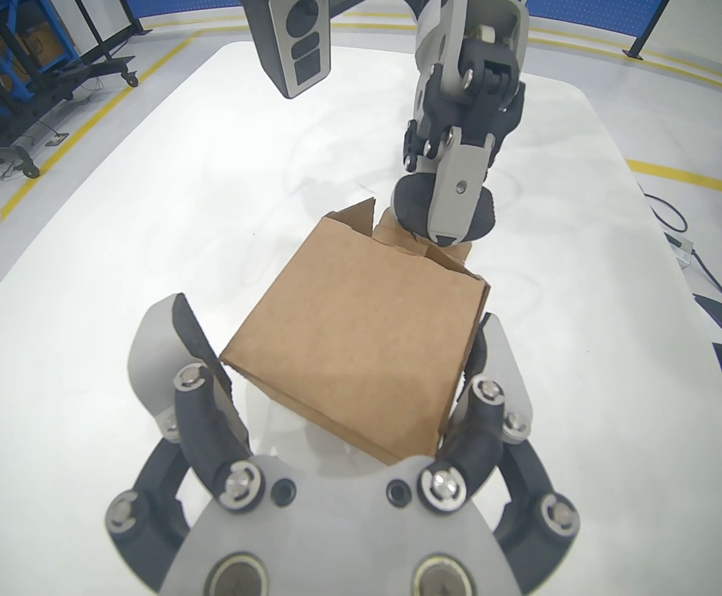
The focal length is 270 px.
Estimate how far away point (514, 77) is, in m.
0.11
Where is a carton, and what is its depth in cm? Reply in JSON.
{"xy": [361, 339], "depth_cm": 10.2}
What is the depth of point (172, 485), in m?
0.07
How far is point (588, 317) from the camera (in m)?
0.20
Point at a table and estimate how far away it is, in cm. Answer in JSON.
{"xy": [114, 197], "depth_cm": 25.4}
